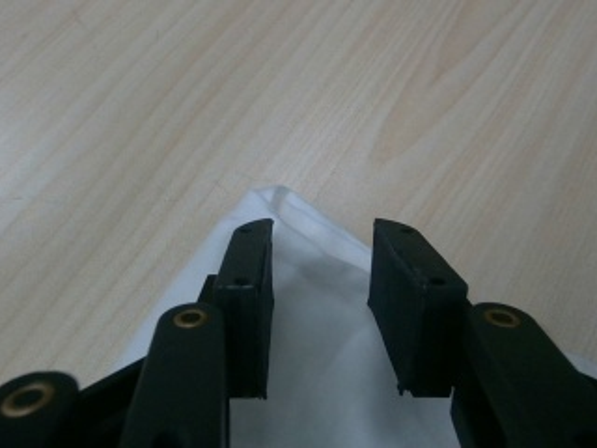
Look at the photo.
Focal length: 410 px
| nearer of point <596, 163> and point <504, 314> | Point <504, 314> |
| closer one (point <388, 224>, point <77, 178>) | Point <388, 224> |
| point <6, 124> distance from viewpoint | 17.3 centimeters |
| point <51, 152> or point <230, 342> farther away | Point <51, 152> |
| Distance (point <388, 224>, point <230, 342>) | 5.2 centimeters |
